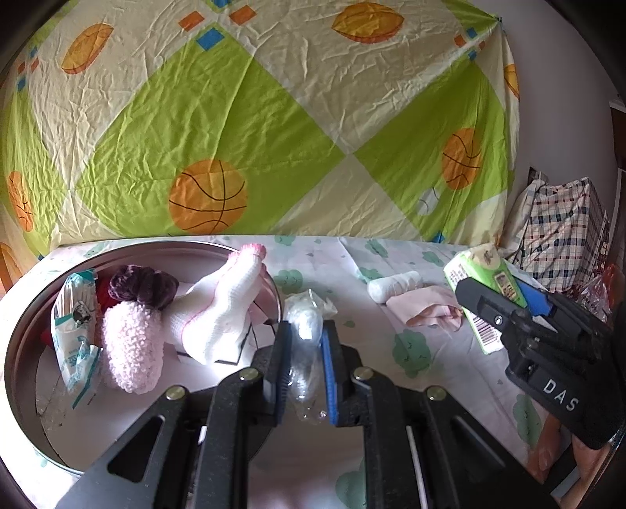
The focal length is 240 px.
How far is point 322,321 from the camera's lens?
121mm

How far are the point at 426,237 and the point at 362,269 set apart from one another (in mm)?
267

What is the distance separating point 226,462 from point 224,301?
0.395ft

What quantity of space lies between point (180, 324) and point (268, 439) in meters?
0.103

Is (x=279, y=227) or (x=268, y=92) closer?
(x=268, y=92)

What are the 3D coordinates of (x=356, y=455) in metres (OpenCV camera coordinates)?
(0.035, 0.131, 0.127)

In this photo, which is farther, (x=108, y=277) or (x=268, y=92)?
(x=268, y=92)

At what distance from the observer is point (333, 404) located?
7.1 cm

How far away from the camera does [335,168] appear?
410 millimetres

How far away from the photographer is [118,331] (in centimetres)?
13.0

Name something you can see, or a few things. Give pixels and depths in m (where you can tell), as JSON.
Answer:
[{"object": "round metal tin", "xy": [24, 345]}, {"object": "fuzzy pink sock", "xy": [131, 352], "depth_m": 0.123}]

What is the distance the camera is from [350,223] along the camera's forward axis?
489 millimetres

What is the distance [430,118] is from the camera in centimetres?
38.1

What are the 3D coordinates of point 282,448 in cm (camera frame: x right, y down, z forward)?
(-1.7, 12.5, 13.0)

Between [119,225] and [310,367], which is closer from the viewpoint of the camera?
[310,367]

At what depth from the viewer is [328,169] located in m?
0.409

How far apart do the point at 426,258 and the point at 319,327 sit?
0.401m

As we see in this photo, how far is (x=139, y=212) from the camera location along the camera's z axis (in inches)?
14.35
